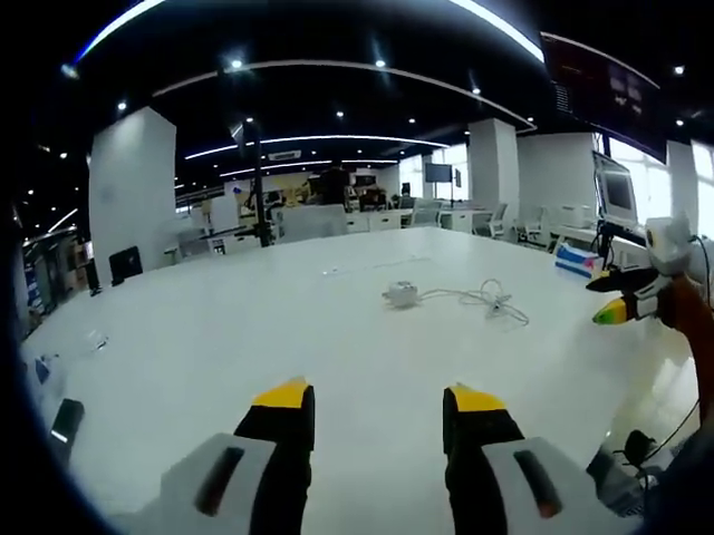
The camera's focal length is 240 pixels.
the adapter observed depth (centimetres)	36.2
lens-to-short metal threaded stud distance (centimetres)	not visible
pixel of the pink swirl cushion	not found
